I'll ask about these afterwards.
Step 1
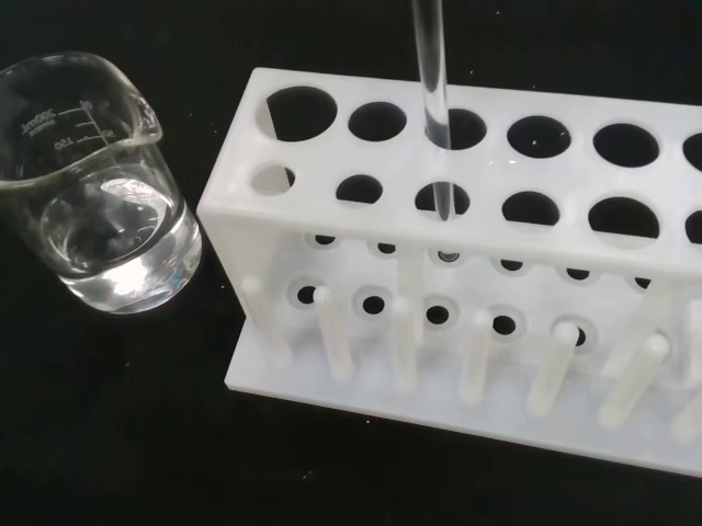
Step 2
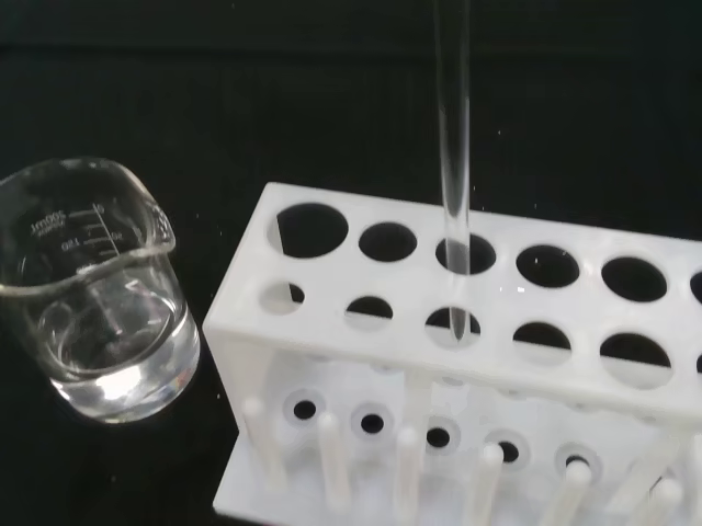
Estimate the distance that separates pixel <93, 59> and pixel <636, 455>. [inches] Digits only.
16.5
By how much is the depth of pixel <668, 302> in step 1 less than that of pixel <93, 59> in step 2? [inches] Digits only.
10.2
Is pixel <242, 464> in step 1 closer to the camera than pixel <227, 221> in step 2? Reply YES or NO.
YES
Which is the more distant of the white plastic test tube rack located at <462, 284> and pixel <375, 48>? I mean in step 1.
pixel <375, 48>
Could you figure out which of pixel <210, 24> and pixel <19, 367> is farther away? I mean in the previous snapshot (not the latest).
pixel <210, 24>
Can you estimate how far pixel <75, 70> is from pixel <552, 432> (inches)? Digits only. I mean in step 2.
15.3
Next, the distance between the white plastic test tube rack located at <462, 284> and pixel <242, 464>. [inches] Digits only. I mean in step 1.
4.7
